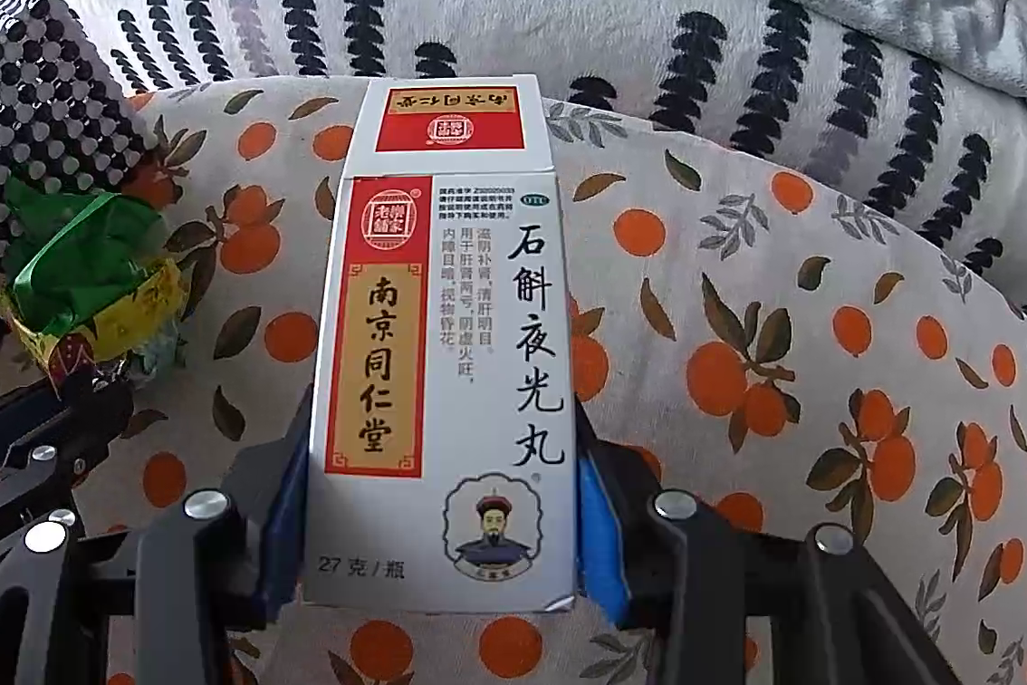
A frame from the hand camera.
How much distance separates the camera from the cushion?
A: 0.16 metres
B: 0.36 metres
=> A: 0.16 metres
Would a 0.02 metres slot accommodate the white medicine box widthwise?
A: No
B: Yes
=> A: No
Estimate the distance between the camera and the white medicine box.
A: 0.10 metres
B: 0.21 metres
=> A: 0.10 metres
